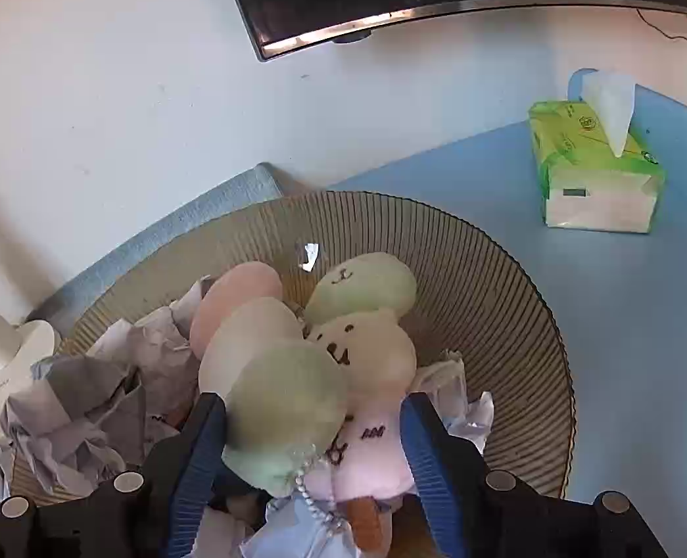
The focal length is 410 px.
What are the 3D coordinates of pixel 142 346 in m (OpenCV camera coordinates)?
(-0.093, 0.031, 0.170)

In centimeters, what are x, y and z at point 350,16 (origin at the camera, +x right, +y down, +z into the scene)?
(0.8, -16.8, 22.0)

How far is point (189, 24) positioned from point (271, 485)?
0.335 m

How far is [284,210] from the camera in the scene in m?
0.247

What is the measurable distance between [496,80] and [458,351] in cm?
34.9

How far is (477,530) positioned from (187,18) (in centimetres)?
36.7

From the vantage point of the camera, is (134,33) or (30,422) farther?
(134,33)

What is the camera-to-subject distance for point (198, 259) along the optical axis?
0.819 feet

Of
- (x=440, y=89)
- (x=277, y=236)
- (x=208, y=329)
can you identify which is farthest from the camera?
(x=440, y=89)

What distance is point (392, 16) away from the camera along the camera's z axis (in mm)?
226

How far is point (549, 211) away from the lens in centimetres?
28.0

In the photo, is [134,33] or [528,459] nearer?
[528,459]

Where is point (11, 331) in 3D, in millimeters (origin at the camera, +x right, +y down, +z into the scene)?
(-337, 50, 308)

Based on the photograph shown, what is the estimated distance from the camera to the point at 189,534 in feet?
0.224

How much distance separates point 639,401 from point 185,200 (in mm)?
397

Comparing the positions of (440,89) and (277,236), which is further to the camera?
(440,89)

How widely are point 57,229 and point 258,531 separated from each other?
354mm

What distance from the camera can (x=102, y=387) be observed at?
144 mm

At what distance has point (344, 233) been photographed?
232 millimetres

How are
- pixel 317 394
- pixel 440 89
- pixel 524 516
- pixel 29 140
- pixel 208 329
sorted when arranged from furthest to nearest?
pixel 440 89
pixel 29 140
pixel 208 329
pixel 317 394
pixel 524 516

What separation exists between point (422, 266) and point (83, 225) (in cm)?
32.7

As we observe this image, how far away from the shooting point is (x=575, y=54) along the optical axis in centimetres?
38.8

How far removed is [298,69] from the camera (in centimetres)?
32.6
